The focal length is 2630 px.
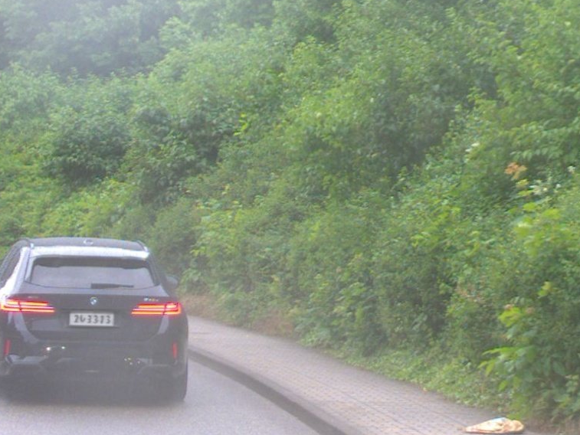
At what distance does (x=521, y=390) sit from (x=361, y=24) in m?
21.8

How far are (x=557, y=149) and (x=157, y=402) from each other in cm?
458

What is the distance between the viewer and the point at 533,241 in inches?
869

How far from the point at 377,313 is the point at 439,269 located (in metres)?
3.16

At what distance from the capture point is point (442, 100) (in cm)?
2833

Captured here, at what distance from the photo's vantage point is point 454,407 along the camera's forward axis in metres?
22.5

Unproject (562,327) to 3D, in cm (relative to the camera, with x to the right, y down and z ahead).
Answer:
(221, 88, 2122)

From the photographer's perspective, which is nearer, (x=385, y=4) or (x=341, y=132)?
(x=341, y=132)

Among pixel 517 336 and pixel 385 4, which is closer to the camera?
pixel 517 336

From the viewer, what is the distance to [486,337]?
975 inches

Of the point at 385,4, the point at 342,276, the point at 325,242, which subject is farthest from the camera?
the point at 385,4

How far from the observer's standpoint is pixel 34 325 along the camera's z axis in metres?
23.3

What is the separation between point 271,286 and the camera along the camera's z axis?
3841 centimetres

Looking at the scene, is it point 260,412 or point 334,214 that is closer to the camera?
point 260,412

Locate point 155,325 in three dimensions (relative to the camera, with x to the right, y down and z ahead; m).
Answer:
(-1.20, 0.96, 23.47)

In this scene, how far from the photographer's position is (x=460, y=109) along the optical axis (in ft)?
93.0

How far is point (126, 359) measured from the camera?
2339 cm

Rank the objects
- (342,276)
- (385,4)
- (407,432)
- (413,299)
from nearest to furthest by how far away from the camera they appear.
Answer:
(407,432), (413,299), (342,276), (385,4)

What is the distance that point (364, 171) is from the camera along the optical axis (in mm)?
33250

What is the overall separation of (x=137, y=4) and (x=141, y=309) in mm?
44144

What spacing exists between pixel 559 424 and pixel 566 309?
1178 mm

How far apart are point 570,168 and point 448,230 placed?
1.95m

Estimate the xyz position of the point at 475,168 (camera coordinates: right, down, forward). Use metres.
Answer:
(1.96, -0.51, 27.71)
